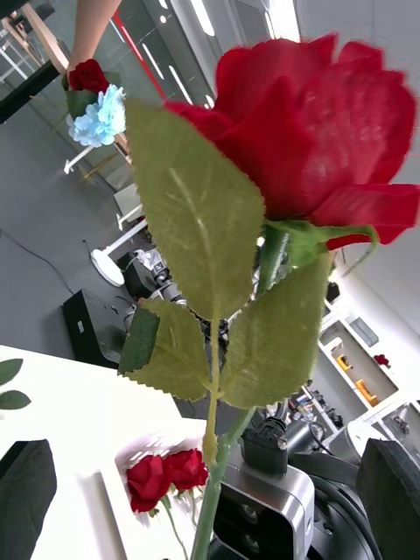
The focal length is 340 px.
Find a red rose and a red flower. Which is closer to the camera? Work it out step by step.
Red rose: pixel (185, 469), depth ≈ 63.8 cm
Red flower: pixel (150, 479), depth ≈ 53.9 cm
Compare the depths: 53.9 < 63.8
Closer to the camera: red flower
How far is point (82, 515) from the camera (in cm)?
46.1
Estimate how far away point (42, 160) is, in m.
3.95
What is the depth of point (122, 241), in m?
3.65
